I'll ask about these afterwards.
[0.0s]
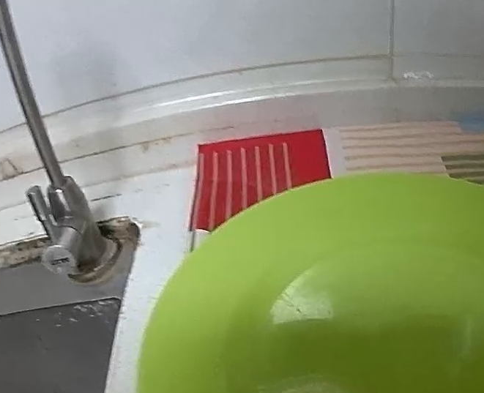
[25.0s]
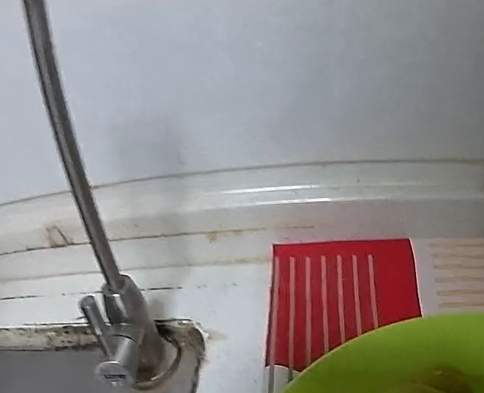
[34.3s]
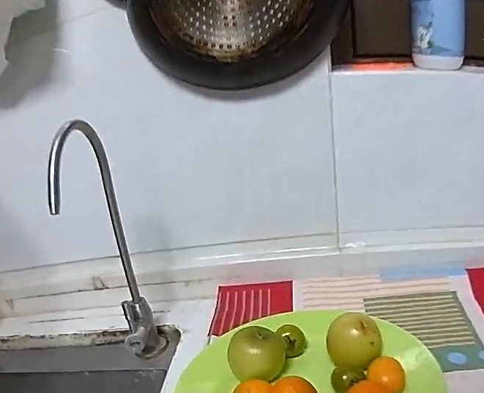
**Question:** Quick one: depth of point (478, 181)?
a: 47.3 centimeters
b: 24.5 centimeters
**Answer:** a

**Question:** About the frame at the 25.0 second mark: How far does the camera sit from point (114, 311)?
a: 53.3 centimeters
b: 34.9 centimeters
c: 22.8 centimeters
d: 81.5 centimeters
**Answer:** c

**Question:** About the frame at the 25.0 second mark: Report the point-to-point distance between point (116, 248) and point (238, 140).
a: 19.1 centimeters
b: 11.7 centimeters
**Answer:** b

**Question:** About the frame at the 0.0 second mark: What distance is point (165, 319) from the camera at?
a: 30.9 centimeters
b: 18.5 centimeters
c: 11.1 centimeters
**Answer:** b

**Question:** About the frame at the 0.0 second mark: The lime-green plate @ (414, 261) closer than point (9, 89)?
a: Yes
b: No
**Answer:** a

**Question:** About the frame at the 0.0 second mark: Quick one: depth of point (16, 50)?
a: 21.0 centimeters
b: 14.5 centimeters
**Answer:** a

